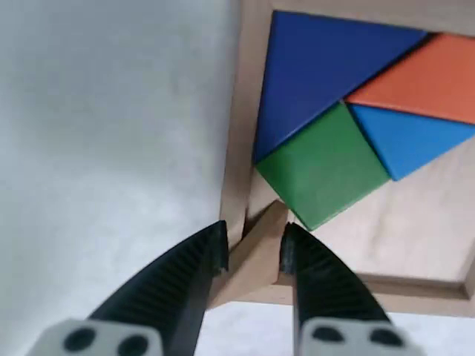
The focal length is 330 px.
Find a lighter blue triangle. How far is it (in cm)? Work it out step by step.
Location: (407, 137)
Endpoints: (401, 178), (412, 114)
Apparent size = √((412 - 401)² + (178 - 114)²) = 65 px
Physical size ≈ 2.1 cm
Distance from the camera = focal length × physical size / apparent size = 330 × 2.1 / 65 = 10.7 cm
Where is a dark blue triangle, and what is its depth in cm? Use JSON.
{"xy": [320, 67], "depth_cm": 10.5}
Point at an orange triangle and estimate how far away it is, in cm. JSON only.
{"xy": [423, 74], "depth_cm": 10.6}
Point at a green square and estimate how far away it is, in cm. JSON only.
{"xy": [323, 167], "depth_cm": 11.4}
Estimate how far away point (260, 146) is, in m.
0.113
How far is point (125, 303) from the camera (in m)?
0.085
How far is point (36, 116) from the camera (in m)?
0.118
